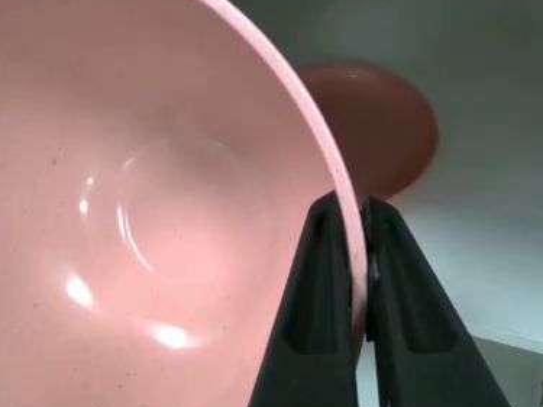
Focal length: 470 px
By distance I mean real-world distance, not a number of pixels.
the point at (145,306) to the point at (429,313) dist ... 11.9 centimeters
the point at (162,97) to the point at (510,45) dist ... 36.6 centimeters
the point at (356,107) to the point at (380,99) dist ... 2.0 centimeters
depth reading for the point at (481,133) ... 34.5 centimeters
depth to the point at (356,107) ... 37.5 centimeters
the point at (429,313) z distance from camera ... 8.4 centimeters
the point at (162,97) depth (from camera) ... 15.2 centimeters
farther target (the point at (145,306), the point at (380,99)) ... the point at (380,99)
